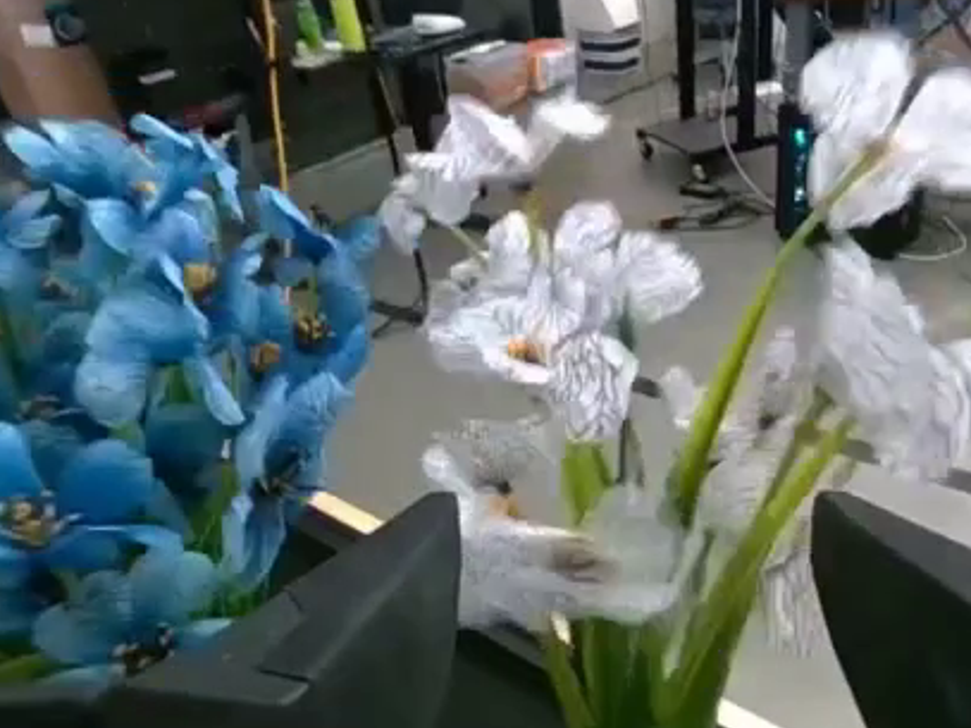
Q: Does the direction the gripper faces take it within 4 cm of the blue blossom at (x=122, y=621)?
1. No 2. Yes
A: 1
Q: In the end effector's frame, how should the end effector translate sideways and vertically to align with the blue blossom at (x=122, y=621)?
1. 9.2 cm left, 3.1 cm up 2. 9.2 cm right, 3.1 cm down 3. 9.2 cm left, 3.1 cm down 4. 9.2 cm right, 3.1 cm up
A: 3
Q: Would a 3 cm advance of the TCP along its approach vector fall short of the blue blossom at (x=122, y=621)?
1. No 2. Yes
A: 1
